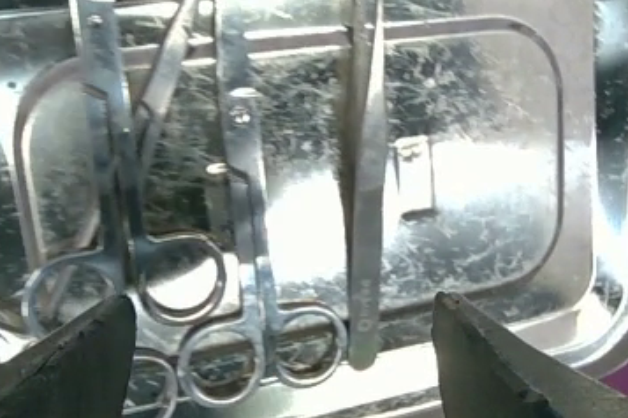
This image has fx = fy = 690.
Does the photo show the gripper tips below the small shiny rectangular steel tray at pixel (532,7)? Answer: Yes.
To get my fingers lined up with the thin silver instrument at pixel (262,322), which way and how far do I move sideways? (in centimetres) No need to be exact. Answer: Left 1 centimeter.
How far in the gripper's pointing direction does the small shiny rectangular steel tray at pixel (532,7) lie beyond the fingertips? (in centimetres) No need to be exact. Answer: 11 centimeters.
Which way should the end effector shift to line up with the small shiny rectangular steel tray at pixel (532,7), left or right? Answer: Right.
